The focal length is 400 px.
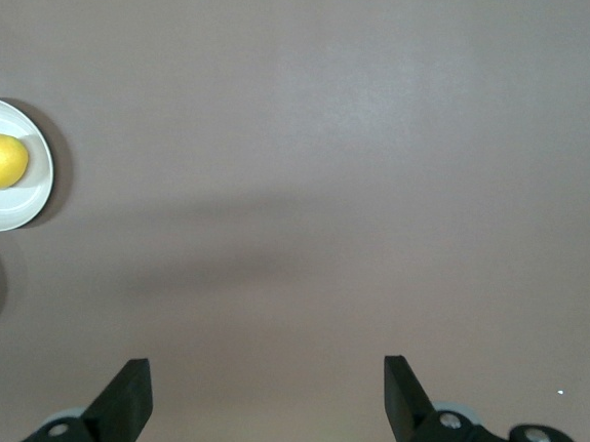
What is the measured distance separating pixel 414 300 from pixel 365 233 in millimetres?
137

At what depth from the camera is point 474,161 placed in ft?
1.932

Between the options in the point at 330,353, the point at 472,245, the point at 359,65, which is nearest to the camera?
the point at 359,65

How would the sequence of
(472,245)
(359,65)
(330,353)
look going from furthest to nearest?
(330,353) > (472,245) > (359,65)

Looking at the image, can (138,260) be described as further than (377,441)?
No

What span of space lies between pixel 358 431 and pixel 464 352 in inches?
8.88

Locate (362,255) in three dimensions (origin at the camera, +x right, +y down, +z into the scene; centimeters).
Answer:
(10.6, 5.4, 62.2)

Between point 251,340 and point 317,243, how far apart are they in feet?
0.649

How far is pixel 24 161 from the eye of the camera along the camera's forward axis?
1.894 feet

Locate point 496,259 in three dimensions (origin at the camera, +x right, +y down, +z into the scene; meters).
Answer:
(0.314, 0.061, 0.617)

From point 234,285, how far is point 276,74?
0.331 metres

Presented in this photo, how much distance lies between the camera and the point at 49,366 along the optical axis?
678mm

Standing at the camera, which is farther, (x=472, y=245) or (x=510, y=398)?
(x=510, y=398)

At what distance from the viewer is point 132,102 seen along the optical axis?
1.925 feet

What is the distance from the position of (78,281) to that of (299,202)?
384mm

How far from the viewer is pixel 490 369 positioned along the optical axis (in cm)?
65.4

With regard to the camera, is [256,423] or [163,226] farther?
[256,423]

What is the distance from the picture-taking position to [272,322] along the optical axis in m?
0.649

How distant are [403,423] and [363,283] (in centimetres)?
51.4

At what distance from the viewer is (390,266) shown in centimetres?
62.4

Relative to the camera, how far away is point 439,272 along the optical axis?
0.624m

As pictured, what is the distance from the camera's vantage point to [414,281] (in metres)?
0.628

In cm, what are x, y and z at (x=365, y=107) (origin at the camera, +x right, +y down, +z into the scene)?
(10.3, -16.6, 57.8)
